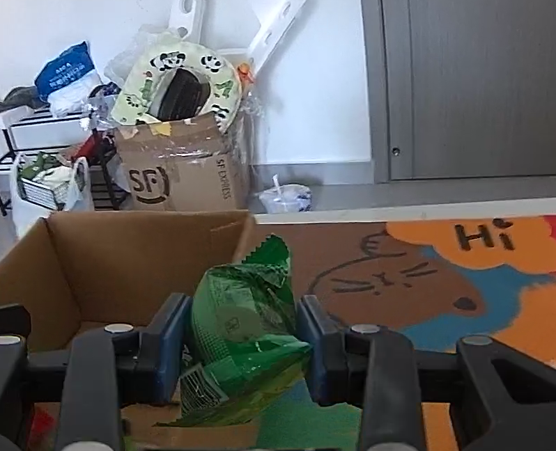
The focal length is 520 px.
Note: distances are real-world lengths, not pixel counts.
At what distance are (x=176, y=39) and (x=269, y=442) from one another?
1423 millimetres

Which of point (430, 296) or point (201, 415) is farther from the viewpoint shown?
point (430, 296)

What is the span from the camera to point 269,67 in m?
1.80

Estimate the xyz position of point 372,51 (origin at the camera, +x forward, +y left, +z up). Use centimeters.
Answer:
(172.5, -33.5, 59.8)

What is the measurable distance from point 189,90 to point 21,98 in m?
0.80

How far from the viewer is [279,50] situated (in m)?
1.77

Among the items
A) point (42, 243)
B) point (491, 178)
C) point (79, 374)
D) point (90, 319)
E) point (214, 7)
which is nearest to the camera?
point (79, 374)

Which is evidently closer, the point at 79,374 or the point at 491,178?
the point at 79,374

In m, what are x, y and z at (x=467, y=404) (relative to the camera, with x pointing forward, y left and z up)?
(0.080, -0.032, -0.030)

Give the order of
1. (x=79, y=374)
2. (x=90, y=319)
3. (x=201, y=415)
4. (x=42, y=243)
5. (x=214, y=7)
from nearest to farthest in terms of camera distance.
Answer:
(x=79, y=374) → (x=201, y=415) → (x=42, y=243) → (x=90, y=319) → (x=214, y=7)

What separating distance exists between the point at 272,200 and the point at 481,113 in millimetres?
835

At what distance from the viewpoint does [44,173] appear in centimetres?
167.8

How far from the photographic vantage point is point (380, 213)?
1.598 ft

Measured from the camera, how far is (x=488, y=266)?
39.8cm

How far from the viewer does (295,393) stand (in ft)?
1.04

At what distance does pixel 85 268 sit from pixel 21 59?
1.95 m

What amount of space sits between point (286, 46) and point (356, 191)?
59.5cm

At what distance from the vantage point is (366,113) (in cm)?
185.3

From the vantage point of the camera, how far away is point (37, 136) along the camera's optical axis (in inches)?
77.02

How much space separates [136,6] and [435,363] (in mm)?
1916

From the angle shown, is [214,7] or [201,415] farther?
[214,7]

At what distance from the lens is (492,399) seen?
7.2cm

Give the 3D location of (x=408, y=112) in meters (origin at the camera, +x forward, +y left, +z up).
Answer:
(1.829, -0.479, 0.405)
